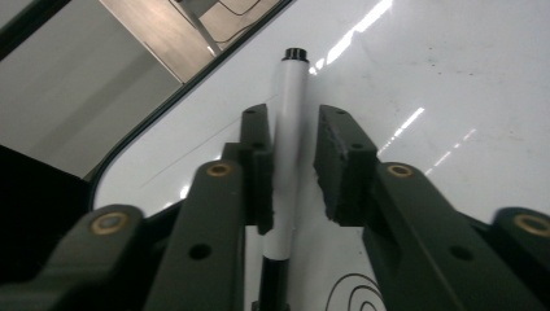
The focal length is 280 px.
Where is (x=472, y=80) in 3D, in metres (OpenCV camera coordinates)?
(0.081, -0.031, 0.115)

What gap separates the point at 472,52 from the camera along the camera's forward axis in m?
0.114

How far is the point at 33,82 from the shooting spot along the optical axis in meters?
1.175

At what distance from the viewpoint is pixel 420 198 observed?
0.068 metres

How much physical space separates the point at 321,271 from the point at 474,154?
8.0 centimetres

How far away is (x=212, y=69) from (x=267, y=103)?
26 mm

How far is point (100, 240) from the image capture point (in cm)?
5.7

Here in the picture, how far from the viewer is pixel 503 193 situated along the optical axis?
11.7cm

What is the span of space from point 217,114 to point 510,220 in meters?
0.095

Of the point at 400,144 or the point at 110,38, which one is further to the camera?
the point at 110,38

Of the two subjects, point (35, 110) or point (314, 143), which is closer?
point (314, 143)

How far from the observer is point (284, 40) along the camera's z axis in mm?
111

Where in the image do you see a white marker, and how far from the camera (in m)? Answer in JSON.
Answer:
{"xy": [286, 161], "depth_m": 0.098}

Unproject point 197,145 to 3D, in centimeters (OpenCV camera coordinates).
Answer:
(-3.0, -0.4, 11.1)

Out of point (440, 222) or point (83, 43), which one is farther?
point (83, 43)

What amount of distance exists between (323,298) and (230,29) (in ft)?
5.615

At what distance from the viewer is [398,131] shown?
114 mm

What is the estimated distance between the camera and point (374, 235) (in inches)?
3.07
